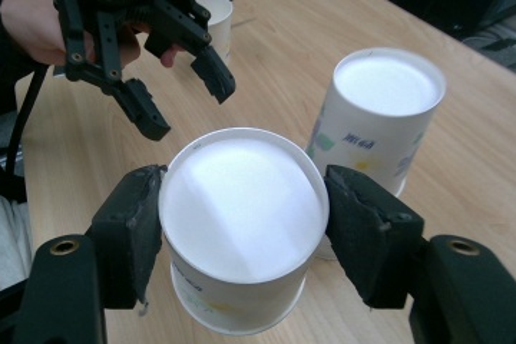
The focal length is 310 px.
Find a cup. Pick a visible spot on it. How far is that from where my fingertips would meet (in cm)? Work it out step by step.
Where the fingertips would meet: at (241, 189), depth ≈ 11.2 cm
Cup: at (386, 93), depth ≈ 16.1 cm
Ahead = object depth - fingertip depth = 16.1 - 11.2 = 4.9 cm
Right of the fingertips ≈ 7.9 cm
Down from the fingertips ≈ -4.7 cm
Distance = √(ahead² + right² + down²) = √(4.9² + 7.9² + (-4.7)²) = 10.4 cm
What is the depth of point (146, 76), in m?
0.460
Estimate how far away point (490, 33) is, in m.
1.427
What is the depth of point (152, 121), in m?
0.195
